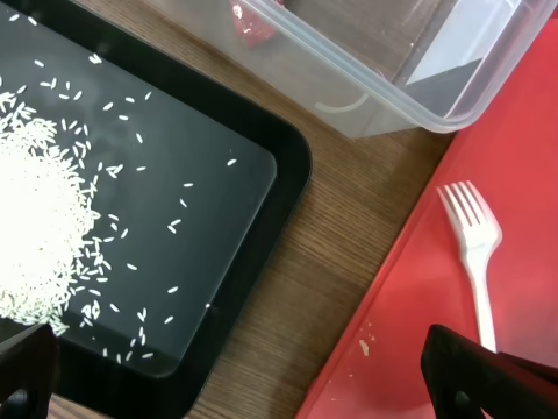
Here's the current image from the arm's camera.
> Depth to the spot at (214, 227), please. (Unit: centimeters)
Approx. 24.1 centimeters
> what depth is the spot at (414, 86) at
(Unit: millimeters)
Approx. 240 millimeters
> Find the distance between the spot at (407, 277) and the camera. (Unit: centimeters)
Approx. 27.5 centimeters
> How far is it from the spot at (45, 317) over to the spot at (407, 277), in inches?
Approx. 9.4 inches
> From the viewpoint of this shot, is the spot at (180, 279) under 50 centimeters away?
Yes
